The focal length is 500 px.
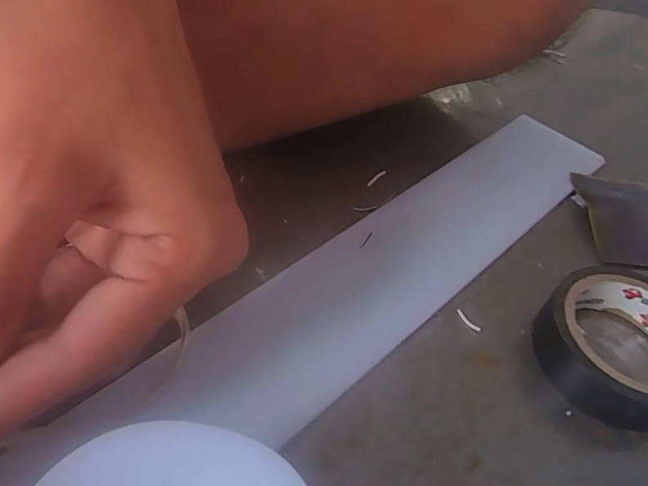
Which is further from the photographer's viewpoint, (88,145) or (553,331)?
(553,331)

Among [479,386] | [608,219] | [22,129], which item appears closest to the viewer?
[22,129]

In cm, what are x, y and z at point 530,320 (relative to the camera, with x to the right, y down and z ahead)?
(7.6, 2.9, 18.3)

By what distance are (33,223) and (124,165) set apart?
23mm

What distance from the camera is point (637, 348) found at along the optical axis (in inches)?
7.53

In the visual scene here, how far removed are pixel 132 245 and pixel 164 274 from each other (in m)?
0.011

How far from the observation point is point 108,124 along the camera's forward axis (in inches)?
4.37

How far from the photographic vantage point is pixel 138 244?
0.403 feet

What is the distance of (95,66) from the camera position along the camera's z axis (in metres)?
0.109

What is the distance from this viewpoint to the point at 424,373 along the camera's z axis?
0.554ft

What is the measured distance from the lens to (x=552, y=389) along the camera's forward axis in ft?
0.558

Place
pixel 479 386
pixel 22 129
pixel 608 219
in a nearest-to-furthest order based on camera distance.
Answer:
1. pixel 22 129
2. pixel 479 386
3. pixel 608 219

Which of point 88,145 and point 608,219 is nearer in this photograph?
point 88,145

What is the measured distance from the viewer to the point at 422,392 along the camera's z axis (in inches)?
6.47

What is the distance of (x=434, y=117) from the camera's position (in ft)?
0.898

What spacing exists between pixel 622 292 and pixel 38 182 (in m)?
0.190

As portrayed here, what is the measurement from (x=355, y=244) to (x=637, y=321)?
111 mm

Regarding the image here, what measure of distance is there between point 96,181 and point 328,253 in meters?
0.101

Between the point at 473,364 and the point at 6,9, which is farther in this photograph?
the point at 473,364

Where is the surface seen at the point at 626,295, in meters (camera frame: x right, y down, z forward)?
(0.112, 0.020, 0.184)

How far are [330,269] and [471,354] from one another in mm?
60

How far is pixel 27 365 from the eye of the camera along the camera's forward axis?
0.390ft

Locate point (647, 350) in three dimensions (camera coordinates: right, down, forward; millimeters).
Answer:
(122, 40, 188)
